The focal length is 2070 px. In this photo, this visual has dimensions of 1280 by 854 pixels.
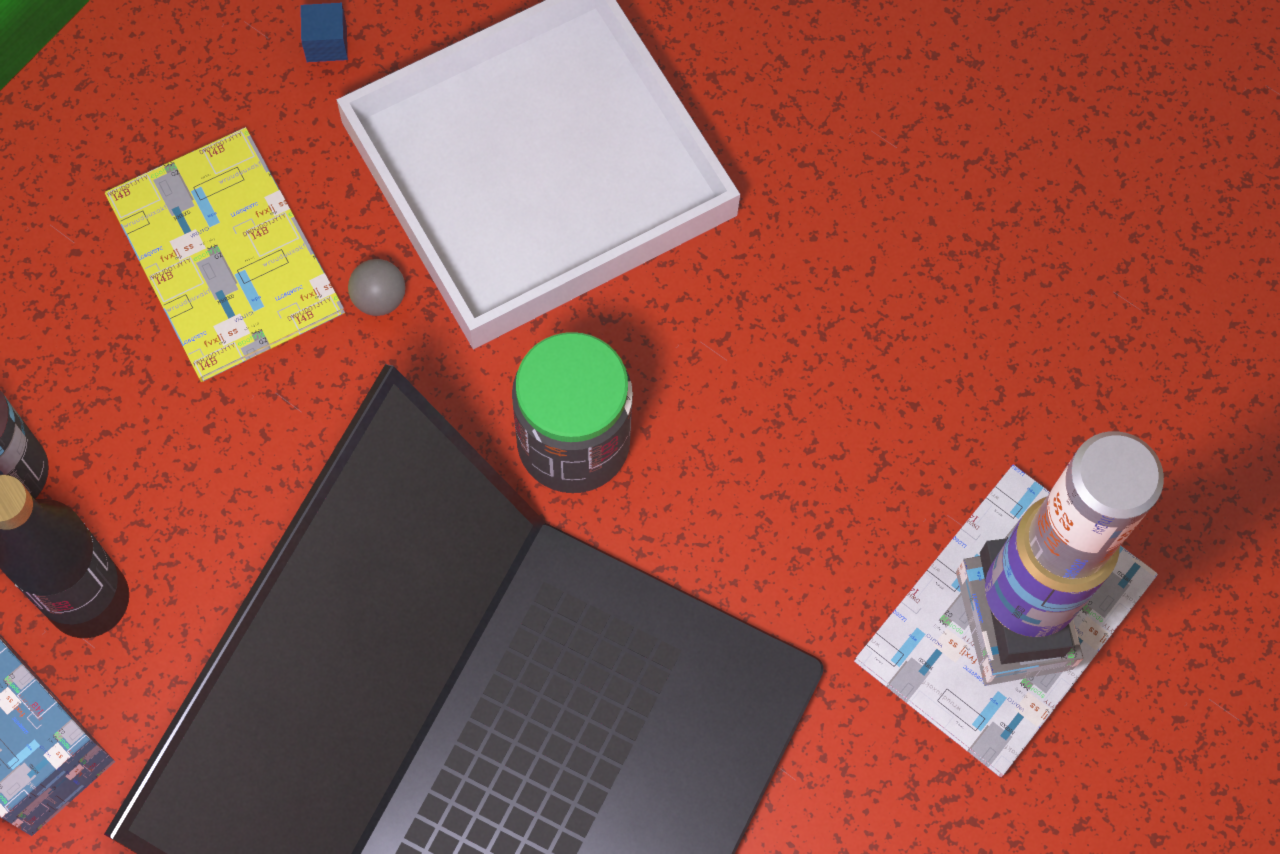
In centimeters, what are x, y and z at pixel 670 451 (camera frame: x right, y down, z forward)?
(2.3, 1.8, 154.1)

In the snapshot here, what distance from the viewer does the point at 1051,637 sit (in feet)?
4.653

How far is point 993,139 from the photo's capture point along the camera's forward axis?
1.636 m

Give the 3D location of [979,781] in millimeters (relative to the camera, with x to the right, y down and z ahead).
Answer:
(239, 250, 1461)

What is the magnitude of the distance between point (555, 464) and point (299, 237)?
28.9 cm

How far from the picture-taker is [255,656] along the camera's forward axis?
4.285ft

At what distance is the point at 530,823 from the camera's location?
1431mm

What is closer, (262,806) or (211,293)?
(262,806)

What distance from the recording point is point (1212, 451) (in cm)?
155.0

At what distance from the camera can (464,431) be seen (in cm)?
154.3

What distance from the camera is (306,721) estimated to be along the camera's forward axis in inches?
53.30

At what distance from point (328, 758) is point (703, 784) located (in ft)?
0.859

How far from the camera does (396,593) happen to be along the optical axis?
1.397 m

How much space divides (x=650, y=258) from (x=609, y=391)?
0.199 metres

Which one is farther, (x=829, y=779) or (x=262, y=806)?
(x=829, y=779)

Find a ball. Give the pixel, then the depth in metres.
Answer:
[376, 287], 1.537 metres

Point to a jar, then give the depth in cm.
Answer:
(572, 412), 142.1 cm

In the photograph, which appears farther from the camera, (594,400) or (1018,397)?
(1018,397)

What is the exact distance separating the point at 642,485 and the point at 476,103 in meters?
0.342
